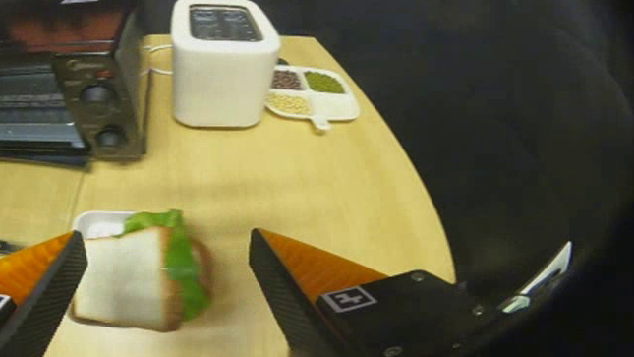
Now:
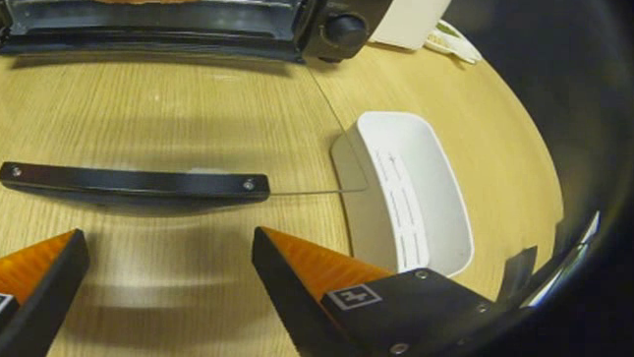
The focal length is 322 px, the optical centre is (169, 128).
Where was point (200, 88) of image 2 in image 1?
[25, 183]
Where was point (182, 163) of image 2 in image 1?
out of view
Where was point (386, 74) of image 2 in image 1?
[200, 157]
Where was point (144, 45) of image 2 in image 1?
out of view
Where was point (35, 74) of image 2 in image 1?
out of view
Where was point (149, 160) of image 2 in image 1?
out of view
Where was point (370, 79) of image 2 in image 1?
[175, 166]
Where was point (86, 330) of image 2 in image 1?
out of view
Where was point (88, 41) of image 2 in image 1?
out of view
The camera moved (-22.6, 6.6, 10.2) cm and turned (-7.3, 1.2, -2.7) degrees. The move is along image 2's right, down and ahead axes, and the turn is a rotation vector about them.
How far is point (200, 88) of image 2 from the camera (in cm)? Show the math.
In image 1: (25, 183)
Lens distortion: too large to triangulate
Depth ~ 28.7 cm
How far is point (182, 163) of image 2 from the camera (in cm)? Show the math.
In image 1: out of view, so can't triangulate
Depth ~ 23.4 cm
